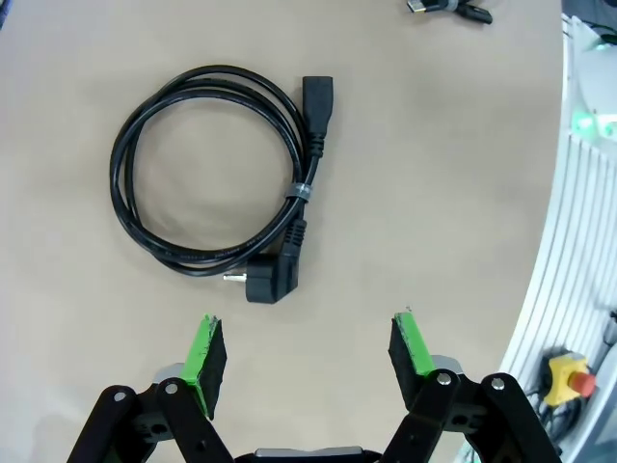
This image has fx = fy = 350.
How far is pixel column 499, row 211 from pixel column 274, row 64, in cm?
23.3 centimetres
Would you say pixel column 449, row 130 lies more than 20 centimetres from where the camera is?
yep
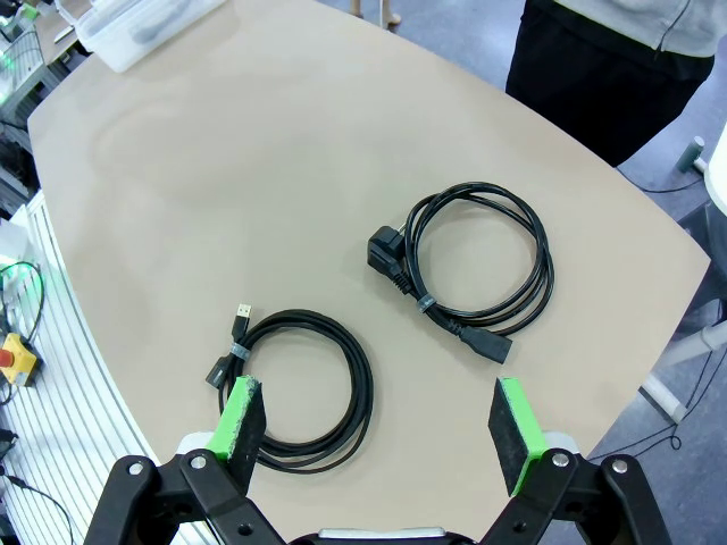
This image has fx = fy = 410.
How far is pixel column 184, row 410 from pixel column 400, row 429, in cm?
22.7 centimetres
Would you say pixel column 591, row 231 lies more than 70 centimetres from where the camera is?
nope
